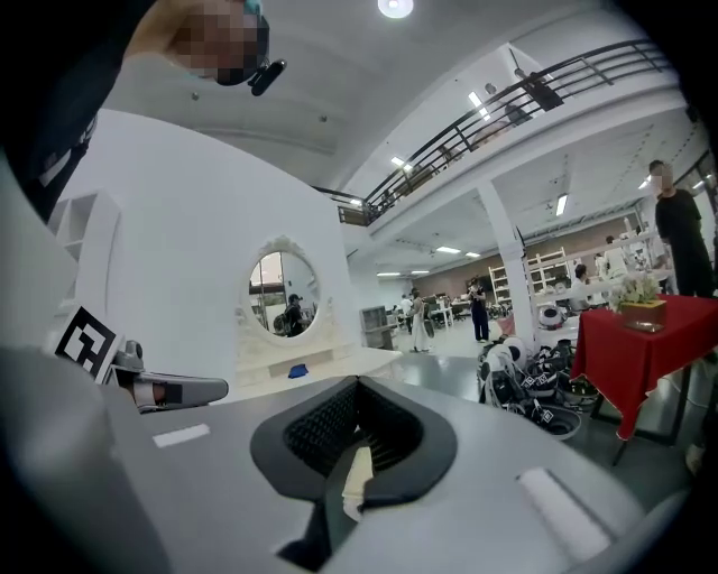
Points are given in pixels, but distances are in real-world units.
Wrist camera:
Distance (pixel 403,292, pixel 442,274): 1.65 m.
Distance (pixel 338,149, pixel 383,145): 1.16 m.
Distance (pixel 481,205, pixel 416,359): 3.02 m.
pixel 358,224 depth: 3.52 m.
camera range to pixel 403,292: 5.48 m.
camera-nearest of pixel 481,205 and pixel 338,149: Pixel 481,205.
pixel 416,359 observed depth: 2.85 m.
